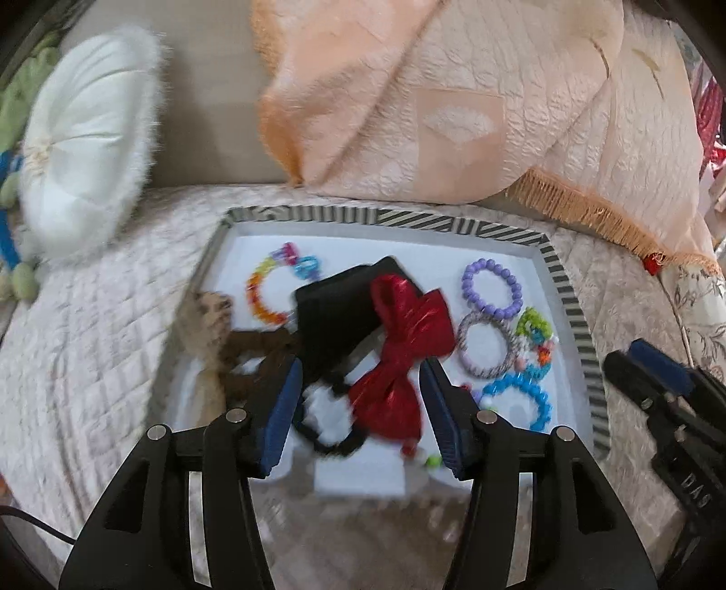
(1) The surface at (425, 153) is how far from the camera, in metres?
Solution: Approx. 0.270 metres
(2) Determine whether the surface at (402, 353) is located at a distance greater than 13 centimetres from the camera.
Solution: Yes
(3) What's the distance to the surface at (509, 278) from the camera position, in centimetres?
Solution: Approx. 24.1 centimetres
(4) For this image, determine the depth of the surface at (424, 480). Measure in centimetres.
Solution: Approx. 14.9 centimetres
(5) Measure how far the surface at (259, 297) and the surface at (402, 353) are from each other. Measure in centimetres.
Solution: Approx. 12.6 centimetres
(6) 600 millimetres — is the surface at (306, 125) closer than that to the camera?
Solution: Yes
